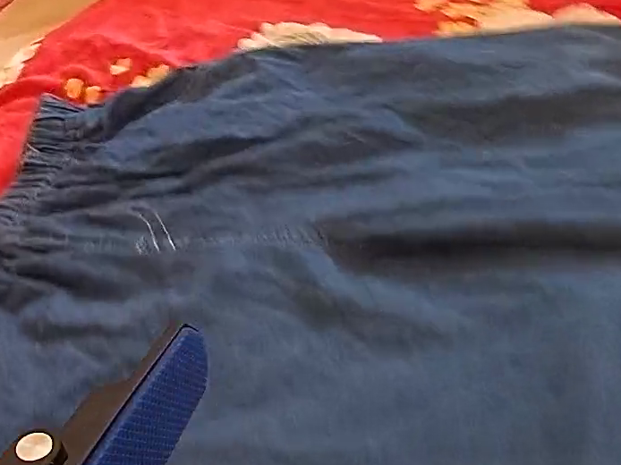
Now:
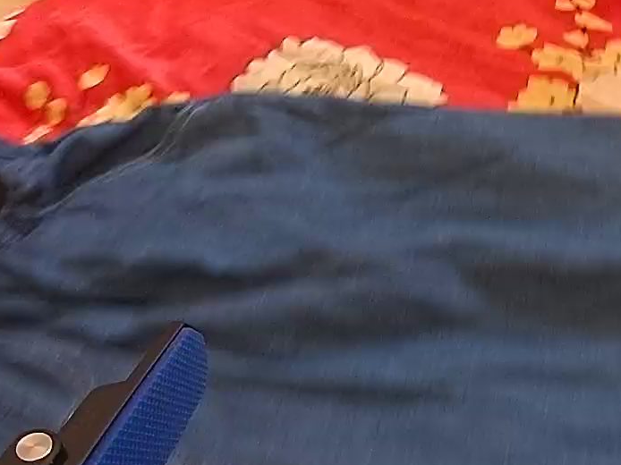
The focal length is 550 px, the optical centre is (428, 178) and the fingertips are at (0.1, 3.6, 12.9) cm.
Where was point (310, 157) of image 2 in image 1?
[295, 80]
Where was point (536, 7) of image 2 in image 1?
out of view
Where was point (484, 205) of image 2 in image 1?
[415, 86]
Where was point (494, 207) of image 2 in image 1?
[421, 87]
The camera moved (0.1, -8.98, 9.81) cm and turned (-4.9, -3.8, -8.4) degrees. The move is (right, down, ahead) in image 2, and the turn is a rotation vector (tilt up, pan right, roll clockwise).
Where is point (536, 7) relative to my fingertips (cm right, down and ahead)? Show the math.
In image 1: out of view, so can't triangulate
Estimated depth ≈ 33.2 cm
Right of the camera ≈ 6.8 cm
Down from the camera ≈ -10.8 cm
From the fingertips = (right, down, depth) - fingertips = (6.8, -10.8, 33.2) - (0.1, 3.6, 12.9) = (6.7, -14.4, 20.3) cm
If I closed now, would that point be between the fingertips? no
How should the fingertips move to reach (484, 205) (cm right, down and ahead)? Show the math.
In image 1: (415, 86)
Lens distortion: small
With the camera's turn undone = (415, 86) rotated by (4.9, 3.8, 8.4) degrees = (469, 39)
Parallax in y = 39 - 205 = -166 px
Pixels from centre = 39 - 178 = -139 px
Depth = (focal length * move down - pixels from centre * move ahead) / parallax = (550 * (-8.98) - (-139) * 9.81) / (-166) = (-4939 - (-1363.59)) / (-166) = -3575.41 / (-166) = 21.5 cm
Right of the camera = (x - centre x) * depth / focal length = (484 - 428) * 21.5 / 550 = 2.2 cm
Down from the camera = (y - centre y) * depth / focal length = (205 - 178) * 21.5 / 550 = 1.1 cm
From the fingertips = (right, down, depth) - fingertips = (2.2, 1.1, 21.5) - (0.1, 3.6, 12.9) = (2.1, -2.5, 8.6) cm
If I closed now, would that point be between the fingertips? no
